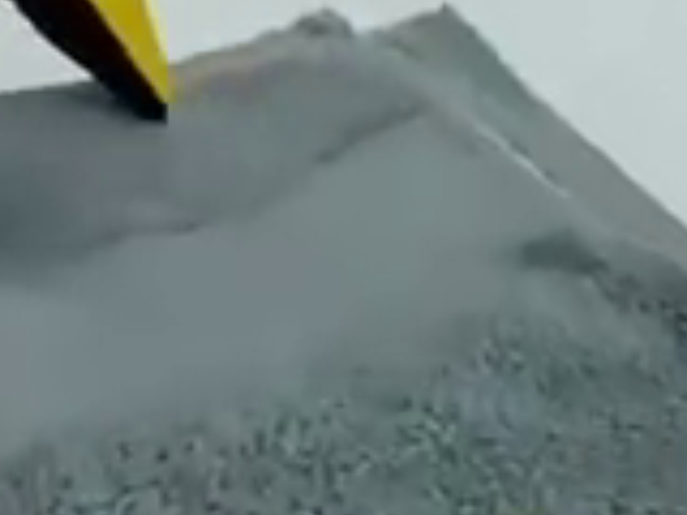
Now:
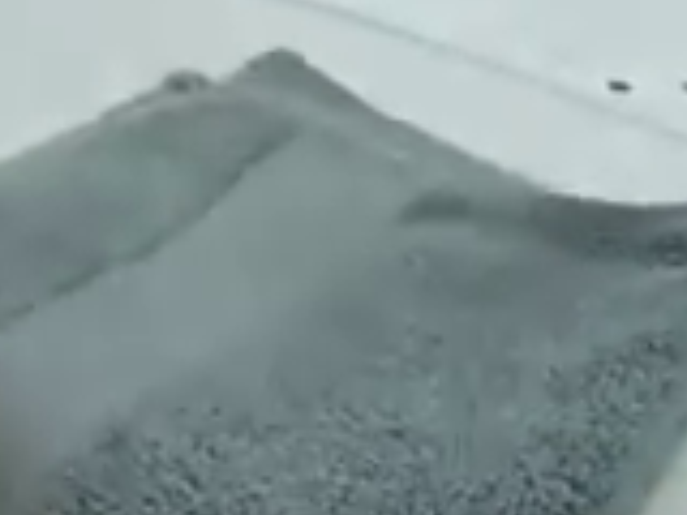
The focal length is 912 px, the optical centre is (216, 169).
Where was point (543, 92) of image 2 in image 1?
out of view
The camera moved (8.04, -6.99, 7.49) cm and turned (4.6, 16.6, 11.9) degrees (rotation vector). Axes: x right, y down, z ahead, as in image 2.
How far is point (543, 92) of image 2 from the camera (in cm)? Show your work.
In image 1: out of view, so can't triangulate
Depth ≈ 37.0 cm
